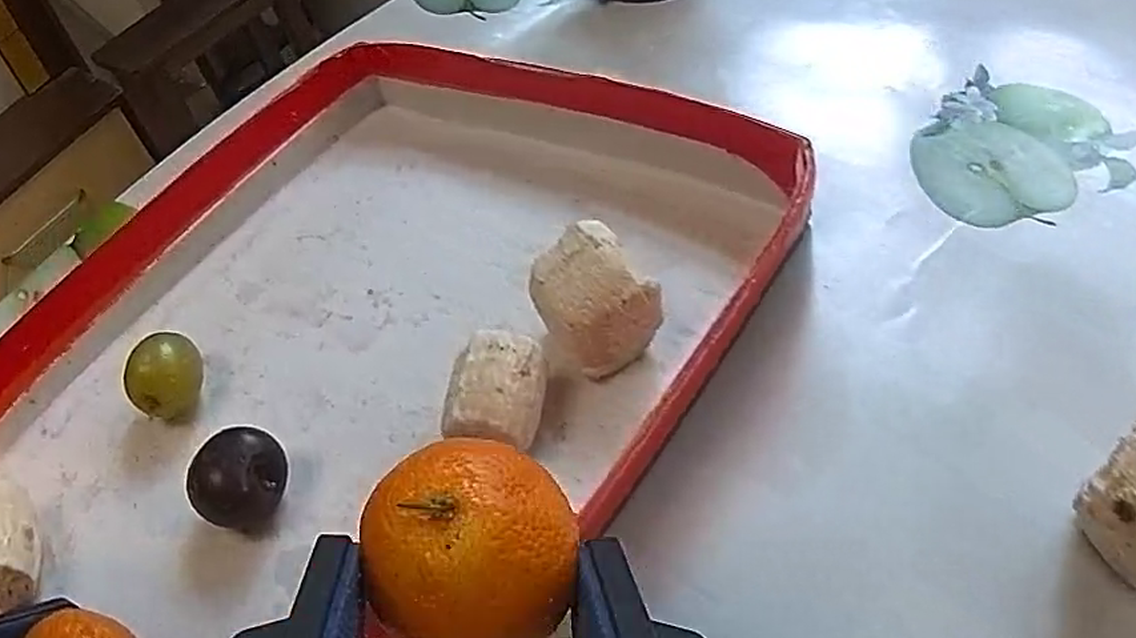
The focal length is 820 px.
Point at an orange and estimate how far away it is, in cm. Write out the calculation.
Pixel: (466, 534)
Edge pixels: (361, 554), (574, 554)
Size in the image = 574 - 361 = 213 px
True size ≈ 3.0 cm
Distance = focal length × true size / size in the image = 820 × 3.0 / 213 = 11.5 cm
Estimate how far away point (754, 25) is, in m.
0.317
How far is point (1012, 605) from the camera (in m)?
0.146
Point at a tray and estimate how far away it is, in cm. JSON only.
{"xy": [362, 221], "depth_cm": 29.1}
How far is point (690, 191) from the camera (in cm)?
25.4
